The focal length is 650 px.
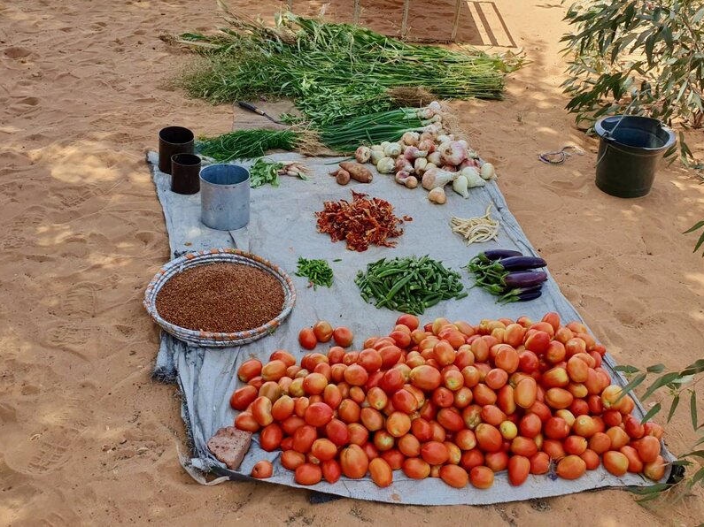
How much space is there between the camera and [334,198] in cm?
480

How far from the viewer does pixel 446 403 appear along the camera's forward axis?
2767 millimetres

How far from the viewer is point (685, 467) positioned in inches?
112

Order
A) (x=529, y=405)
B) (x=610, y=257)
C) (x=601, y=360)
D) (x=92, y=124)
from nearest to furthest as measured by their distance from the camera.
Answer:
(x=529, y=405)
(x=601, y=360)
(x=610, y=257)
(x=92, y=124)

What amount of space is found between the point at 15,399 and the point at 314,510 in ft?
4.90

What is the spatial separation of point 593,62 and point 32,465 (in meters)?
6.22

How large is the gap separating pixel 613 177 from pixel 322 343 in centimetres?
299

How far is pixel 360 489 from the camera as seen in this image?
2710 millimetres

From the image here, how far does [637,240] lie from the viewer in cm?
467

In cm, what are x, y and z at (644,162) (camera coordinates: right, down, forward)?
(226, -78, 498)

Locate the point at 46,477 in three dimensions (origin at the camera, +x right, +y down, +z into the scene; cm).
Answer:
(-125, 88, 265)

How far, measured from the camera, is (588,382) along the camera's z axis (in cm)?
287

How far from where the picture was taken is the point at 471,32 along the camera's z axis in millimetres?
8157

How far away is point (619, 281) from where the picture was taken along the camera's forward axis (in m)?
4.22

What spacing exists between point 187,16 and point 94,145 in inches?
136

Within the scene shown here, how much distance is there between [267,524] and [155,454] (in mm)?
608

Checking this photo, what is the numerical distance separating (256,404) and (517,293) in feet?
5.80

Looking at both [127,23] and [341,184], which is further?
[127,23]

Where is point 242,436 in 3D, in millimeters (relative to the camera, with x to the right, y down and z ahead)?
(-477, 752, 2805)

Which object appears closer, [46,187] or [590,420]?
[590,420]

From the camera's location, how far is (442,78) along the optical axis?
662cm

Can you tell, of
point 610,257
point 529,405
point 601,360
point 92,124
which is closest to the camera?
point 529,405

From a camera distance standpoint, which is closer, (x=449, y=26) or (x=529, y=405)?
(x=529, y=405)
